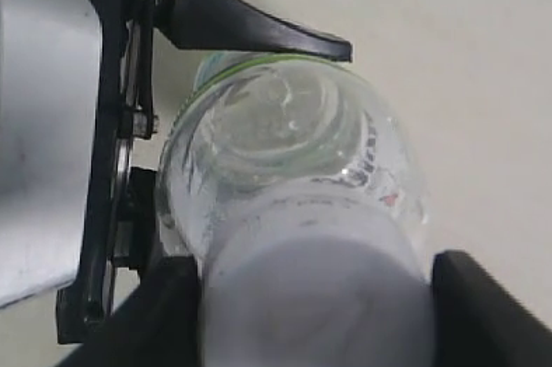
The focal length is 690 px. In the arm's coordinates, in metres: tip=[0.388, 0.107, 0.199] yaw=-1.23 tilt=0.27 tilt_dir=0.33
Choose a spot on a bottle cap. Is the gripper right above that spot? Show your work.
Bottle cap: at (315, 331)
Where the gripper would land: (315, 307)
Offset right in the picture ≈ -0.001 m
Offset up in the picture ≈ 0.003 m
Picture right, in the arm's axes = (cos(yaw), sin(yaw)) = (cos(-1.23), sin(-1.23)) = (0.334, -0.942)
Picture up, in the arm's axes = (-sin(yaw), cos(yaw)) = (0.942, 0.334)
Move = offset right × picture right + offset up × picture up = -0.001 × (0.334, -0.942) + 0.003 × (0.942, 0.334) = (0.002, 0.002) m
Goal = tip + move = (0.388, 0.107) + (0.002, 0.002) = (0.390, 0.109) m
Length of the move = √(0.002² + 0.002²) = 0.003 m
Lined up (within 0.02 m)? 0.003 < 0.02, so yes
